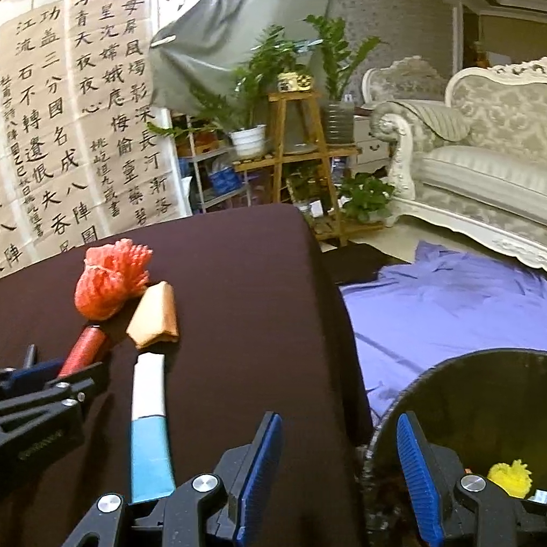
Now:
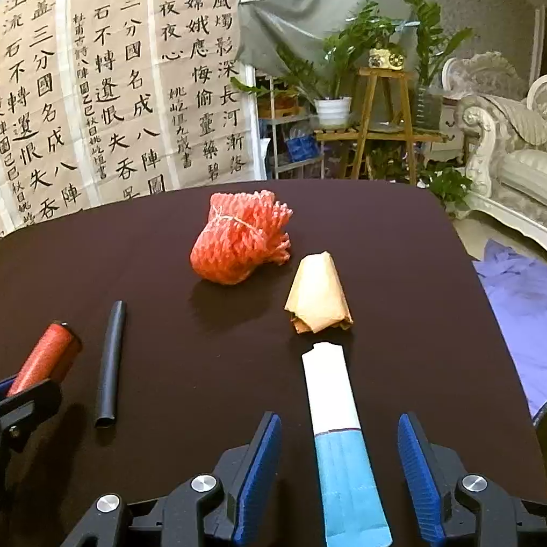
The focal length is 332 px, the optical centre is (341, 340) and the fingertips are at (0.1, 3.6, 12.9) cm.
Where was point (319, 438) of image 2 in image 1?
[137, 427]
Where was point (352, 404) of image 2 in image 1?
[161, 398]
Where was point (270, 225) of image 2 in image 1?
[128, 267]
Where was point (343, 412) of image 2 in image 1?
[153, 405]
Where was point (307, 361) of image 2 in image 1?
[136, 370]
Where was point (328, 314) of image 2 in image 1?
[153, 330]
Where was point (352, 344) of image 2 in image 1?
[177, 352]
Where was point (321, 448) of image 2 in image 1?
[137, 434]
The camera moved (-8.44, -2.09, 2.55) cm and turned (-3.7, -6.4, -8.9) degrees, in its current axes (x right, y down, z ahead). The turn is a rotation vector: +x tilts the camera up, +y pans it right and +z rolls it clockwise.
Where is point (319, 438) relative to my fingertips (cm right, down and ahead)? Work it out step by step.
Match in image 1: (137, 427)
Lens distortion: too large to triangulate
Estimated depth: about 13.2 cm
Right of the camera = (x - centre x) * depth / focal length = (319 - 341) * 13.2 / 332 = -0.9 cm
Down from the camera = (y - centre y) * depth / focal length = (438 - 340) * 13.2 / 332 = 3.9 cm
Offset = (right, down, depth) - fingertips = (-0.9, 3.9, 13.2) - (0.1, 3.6, 12.9) = (-1.0, 0.3, 0.3) cm
Between the fingers? yes
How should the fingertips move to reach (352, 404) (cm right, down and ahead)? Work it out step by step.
Match in image 1: (161, 398)
Lens distortion: too large to triangulate
Estimated depth: about 14.3 cm
Right of the camera = (x - centre x) * depth / focal length = (352 - 341) * 14.3 / 332 = 0.5 cm
Down from the camera = (y - centre y) * depth / focal length = (404 - 340) * 14.3 / 332 = 2.8 cm
Offset = (right, down, depth) - fingertips = (0.5, 2.8, 14.3) - (0.1, 3.6, 12.9) = (0.4, -0.8, 1.4) cm
Between the fingers? no
